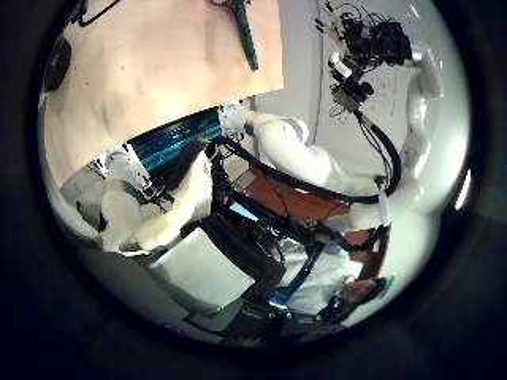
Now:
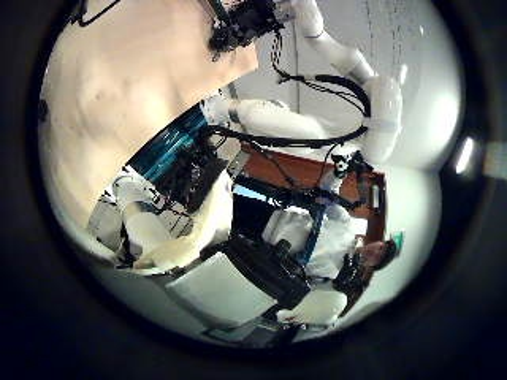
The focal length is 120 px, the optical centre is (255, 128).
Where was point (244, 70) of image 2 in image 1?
[268, 88]
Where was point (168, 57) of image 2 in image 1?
[199, 55]
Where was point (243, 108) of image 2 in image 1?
[260, 122]
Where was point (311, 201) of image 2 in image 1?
[310, 236]
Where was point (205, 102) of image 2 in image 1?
[223, 108]
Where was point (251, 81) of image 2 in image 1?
[273, 103]
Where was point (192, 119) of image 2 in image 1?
[206, 121]
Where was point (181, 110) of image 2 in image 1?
[198, 107]
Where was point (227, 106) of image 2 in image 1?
[244, 118]
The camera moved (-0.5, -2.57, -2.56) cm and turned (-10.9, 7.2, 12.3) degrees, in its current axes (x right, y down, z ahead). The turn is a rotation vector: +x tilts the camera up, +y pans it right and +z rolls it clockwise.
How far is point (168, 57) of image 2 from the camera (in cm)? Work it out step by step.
Same point in image 1: (199, 55)
Lens distortion: too large to triangulate
Depth ≈ 26.1 cm
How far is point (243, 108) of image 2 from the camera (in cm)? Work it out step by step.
Same point in image 1: (260, 122)
Lens distortion: small
Corrected for the turn = (260, 122) rotated by (10.9, -7.2, -12.3) degrees = (241, 99)
Shift in y = 99 − 108 = -9 px, too small to triangulate
Depth ≈ 38.8 cm
